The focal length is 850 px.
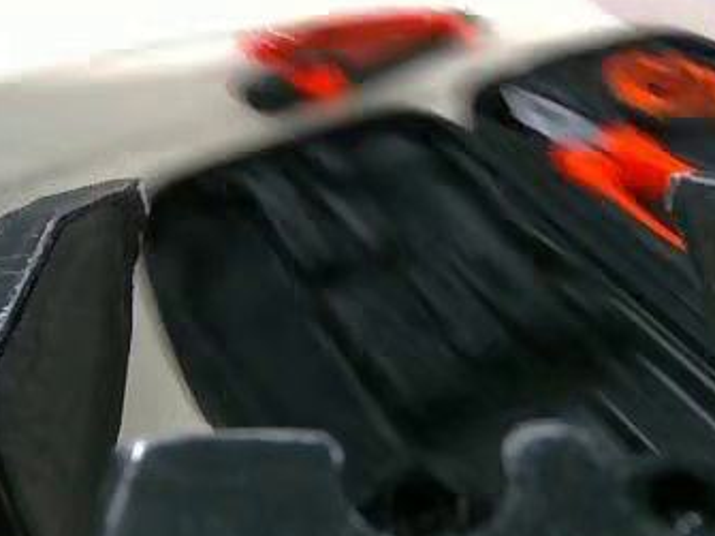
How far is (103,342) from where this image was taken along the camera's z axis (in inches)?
3.30

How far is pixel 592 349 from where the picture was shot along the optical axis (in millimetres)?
265

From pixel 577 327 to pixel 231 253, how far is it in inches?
4.88

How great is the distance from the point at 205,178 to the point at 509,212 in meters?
0.124

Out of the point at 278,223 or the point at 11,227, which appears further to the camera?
the point at 278,223

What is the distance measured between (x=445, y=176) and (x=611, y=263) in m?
0.079

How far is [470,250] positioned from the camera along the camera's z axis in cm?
30.3

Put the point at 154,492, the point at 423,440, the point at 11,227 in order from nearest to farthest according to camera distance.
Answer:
the point at 154,492 → the point at 11,227 → the point at 423,440

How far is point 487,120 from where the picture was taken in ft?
1.215

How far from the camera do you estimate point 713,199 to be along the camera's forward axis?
93 mm

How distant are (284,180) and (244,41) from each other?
16.1 centimetres

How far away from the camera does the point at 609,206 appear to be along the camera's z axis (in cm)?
31.8

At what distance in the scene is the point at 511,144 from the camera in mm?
356

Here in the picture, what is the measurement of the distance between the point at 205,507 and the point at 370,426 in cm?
20.1

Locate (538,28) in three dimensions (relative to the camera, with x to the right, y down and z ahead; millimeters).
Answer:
(103, -136, 468)

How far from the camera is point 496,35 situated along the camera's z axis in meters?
0.462

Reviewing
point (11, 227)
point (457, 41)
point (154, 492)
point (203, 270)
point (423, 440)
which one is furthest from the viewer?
point (457, 41)

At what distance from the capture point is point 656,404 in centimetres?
24.9

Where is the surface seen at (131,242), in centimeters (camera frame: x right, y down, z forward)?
(-2.6, -0.3, 9.8)

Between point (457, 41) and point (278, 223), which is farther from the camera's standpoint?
point (457, 41)

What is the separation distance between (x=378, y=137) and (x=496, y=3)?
18.1cm

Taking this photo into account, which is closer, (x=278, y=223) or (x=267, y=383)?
(x=267, y=383)

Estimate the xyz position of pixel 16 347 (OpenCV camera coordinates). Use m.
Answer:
(-0.026, 0.006, 0.065)
